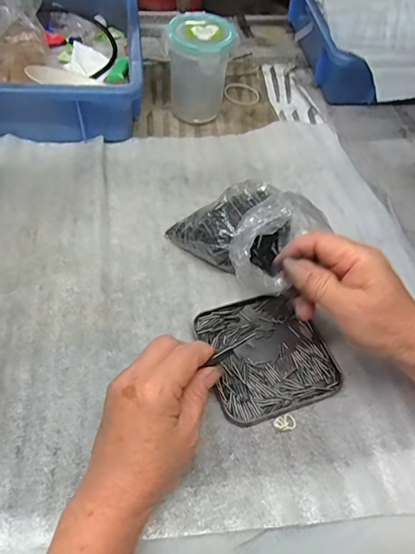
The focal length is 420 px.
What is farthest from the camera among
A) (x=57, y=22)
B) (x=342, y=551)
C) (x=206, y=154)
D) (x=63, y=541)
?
(x=57, y=22)

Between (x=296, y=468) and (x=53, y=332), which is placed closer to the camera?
(x=296, y=468)

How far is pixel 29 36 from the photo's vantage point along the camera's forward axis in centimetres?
56.1

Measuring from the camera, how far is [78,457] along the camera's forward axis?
0.298m

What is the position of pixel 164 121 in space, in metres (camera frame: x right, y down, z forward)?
(-0.056, -0.201, 0.544)

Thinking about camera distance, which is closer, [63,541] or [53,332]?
[63,541]

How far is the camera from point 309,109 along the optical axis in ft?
1.882

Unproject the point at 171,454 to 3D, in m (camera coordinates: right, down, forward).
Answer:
(-0.022, 0.106, 0.252)

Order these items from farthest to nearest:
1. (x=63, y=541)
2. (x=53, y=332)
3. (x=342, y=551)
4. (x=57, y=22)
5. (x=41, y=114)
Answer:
(x=57, y=22), (x=41, y=114), (x=53, y=332), (x=342, y=551), (x=63, y=541)

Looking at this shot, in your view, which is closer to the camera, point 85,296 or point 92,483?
point 92,483

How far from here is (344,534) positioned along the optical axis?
0.905 feet

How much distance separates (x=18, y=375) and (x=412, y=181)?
47.7 cm

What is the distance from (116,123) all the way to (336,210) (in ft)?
0.880

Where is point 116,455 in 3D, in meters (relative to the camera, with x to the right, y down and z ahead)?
(-0.054, 0.105, 0.250)

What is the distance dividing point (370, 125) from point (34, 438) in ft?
1.778

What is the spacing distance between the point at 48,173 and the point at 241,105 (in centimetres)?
27.5

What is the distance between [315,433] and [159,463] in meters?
0.132

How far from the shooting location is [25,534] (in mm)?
265

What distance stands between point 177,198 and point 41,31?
0.347 meters

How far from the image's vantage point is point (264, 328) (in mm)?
375

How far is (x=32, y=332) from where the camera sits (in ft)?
1.148

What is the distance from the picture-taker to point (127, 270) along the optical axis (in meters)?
0.400

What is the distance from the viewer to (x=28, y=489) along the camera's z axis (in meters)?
0.281
